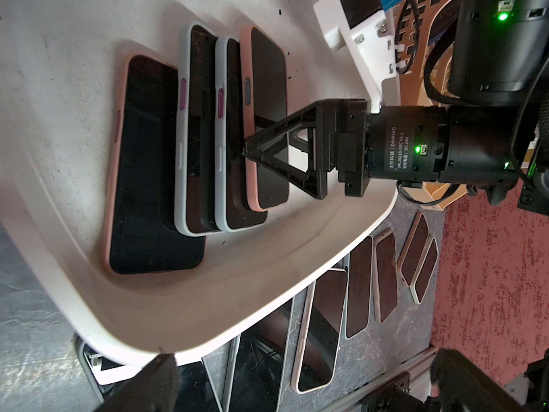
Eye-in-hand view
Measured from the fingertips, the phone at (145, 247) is 163 mm away.
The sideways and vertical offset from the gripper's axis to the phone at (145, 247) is 121 mm to the left and 26 mm down.
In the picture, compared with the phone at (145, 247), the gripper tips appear lower.
